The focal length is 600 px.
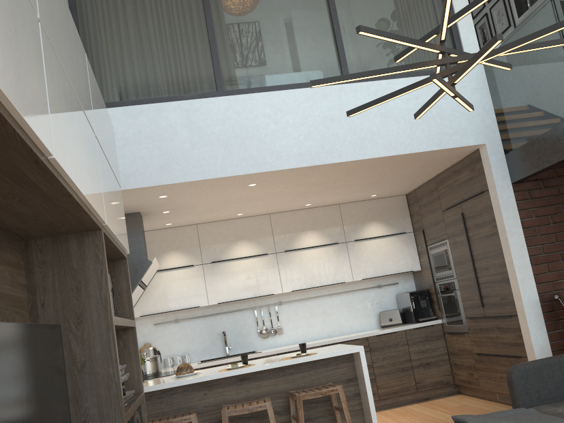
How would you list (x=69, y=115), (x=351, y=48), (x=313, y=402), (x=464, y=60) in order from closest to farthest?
1. (x=69, y=115)
2. (x=464, y=60)
3. (x=313, y=402)
4. (x=351, y=48)

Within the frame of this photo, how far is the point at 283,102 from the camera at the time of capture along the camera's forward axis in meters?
5.22

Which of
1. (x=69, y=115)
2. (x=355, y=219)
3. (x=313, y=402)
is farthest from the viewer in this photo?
(x=355, y=219)

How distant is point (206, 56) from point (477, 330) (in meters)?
3.76

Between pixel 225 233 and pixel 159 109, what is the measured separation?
2.30 metres

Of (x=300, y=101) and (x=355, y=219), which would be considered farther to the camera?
(x=355, y=219)

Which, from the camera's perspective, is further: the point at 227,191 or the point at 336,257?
the point at 336,257

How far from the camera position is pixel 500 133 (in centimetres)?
554

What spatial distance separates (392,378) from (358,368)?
74.8 inches

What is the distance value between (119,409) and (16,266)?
68cm

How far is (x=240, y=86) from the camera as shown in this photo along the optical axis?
5241 mm

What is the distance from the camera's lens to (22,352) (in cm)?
174

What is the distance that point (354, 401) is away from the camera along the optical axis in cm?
504

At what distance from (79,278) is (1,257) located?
0.37 meters

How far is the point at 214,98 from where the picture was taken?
514cm

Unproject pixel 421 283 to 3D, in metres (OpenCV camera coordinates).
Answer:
(1.71, 0.88, 7.35)

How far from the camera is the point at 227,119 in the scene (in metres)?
5.12

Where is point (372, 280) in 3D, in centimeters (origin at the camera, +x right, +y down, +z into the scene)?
(113, 86, 750)

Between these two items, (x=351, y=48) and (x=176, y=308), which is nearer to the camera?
(x=351, y=48)

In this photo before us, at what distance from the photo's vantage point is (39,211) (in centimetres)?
202

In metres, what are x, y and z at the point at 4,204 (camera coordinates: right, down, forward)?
(-0.85, -0.02, 1.85)

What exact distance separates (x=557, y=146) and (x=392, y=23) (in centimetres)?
190

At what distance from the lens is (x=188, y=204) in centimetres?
583
